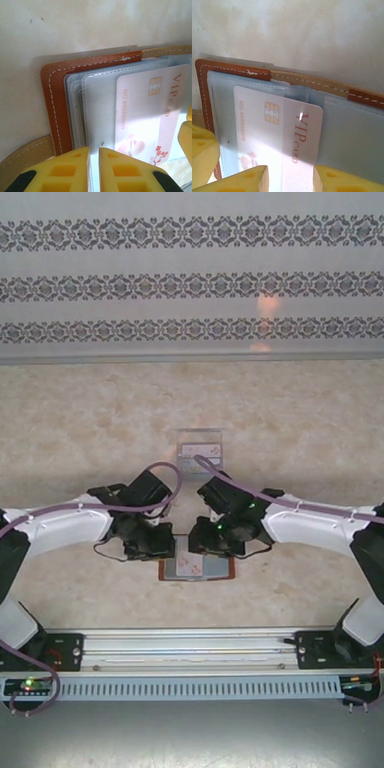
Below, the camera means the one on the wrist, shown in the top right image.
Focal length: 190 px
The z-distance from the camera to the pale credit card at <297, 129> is 100 millimetres.
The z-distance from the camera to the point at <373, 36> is 77 millimetres.
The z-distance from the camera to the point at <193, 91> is 144 millimetres.
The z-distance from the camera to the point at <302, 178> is 106 millimetres.
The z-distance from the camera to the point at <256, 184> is 69 millimetres.
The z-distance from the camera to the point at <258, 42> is 104 millimetres.
